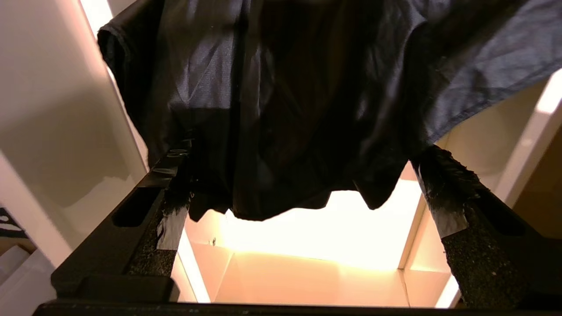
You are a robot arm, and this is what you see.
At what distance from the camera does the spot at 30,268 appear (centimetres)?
Roughly 80.5 cm.

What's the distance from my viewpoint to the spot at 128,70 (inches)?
I'd estimate 4.6 in.

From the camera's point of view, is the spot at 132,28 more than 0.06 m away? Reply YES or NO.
YES

